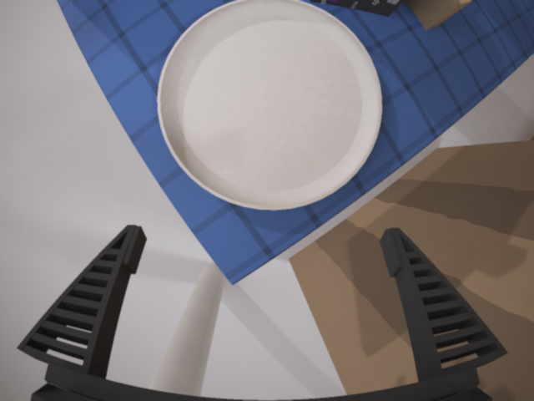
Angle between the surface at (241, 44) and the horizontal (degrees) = 0°
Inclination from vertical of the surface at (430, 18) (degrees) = 0°
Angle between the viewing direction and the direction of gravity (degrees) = 7°
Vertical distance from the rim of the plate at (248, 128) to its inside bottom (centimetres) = 1 cm
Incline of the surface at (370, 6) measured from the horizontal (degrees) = 90°
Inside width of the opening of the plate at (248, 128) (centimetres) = 15 cm
